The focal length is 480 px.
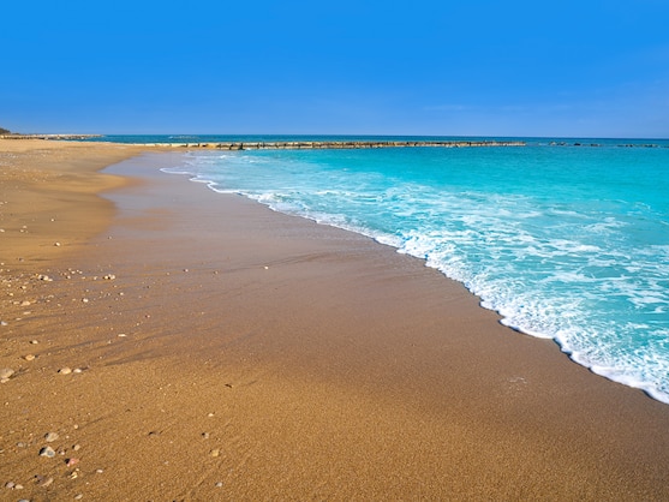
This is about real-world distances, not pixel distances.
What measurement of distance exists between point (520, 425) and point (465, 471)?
2.63 feet

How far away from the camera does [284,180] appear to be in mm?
24895

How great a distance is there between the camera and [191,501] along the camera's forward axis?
2780mm

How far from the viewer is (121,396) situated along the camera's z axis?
3.77 metres

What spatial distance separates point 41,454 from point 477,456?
286 centimetres

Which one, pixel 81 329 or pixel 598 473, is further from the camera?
pixel 81 329

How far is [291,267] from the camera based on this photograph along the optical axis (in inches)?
312

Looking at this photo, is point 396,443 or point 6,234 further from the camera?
point 6,234

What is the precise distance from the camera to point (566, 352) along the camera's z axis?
509 centimetres

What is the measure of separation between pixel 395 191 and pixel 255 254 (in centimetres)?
1352

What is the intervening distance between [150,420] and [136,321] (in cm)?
205

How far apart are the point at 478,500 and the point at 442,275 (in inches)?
198

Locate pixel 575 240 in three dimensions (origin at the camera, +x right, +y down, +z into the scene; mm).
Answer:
(5248, -222, 10730)

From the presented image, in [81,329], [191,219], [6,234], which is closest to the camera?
[81,329]

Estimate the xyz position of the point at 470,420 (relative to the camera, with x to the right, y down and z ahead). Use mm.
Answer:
(1048, 1314, 3786)

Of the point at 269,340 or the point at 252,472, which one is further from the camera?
the point at 269,340

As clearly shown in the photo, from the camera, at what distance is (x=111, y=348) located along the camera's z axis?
4598mm

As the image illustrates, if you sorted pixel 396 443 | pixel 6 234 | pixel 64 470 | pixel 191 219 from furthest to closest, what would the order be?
pixel 191 219 > pixel 6 234 > pixel 396 443 > pixel 64 470

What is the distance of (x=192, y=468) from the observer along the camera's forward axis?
3.04 metres

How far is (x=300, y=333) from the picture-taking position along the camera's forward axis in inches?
209

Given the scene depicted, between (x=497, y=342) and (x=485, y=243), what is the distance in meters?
5.32

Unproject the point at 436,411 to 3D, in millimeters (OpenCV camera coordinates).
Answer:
(813, 1279, 3895)

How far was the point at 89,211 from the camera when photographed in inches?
494
